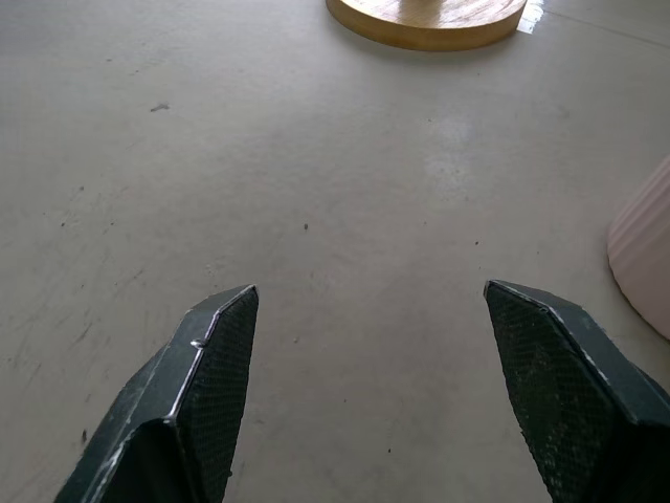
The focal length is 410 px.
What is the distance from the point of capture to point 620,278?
0.473ft

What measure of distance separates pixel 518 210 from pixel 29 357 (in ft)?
0.60

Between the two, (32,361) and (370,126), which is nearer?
(32,361)

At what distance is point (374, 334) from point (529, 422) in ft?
0.20

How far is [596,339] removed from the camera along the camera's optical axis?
68 millimetres

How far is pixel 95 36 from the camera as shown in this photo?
9.65 inches

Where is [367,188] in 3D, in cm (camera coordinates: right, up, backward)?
(1.6, 2.6, -17.3)

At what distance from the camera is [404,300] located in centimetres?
14.2

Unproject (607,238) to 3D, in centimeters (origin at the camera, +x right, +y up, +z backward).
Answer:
(10.6, 0.5, -15.7)

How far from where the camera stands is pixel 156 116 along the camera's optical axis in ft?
0.66

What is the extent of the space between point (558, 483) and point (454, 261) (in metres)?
0.09

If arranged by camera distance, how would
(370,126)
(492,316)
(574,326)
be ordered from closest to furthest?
(574,326), (492,316), (370,126)

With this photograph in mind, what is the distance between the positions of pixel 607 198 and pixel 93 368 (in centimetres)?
20.3

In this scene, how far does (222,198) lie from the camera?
0.17 metres

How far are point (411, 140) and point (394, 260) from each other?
6.7cm

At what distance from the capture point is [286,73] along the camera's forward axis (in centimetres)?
22.1

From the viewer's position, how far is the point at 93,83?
21.8 cm

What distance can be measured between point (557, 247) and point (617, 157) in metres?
0.07

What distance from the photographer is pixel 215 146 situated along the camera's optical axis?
0.619 ft

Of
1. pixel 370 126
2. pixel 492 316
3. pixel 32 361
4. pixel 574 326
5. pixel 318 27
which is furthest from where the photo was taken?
pixel 318 27

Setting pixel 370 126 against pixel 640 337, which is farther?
pixel 370 126

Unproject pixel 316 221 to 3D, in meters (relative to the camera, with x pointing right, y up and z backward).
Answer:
(-0.005, 0.012, -0.163)

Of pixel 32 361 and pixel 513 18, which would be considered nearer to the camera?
pixel 32 361
